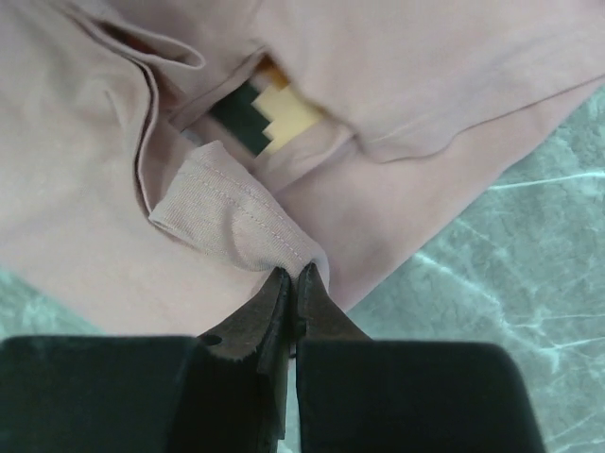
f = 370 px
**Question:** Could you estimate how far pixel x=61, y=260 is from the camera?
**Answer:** 8.5 inches

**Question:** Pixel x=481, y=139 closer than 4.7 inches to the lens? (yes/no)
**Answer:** No

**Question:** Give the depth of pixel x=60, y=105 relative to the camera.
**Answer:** 7.2 inches

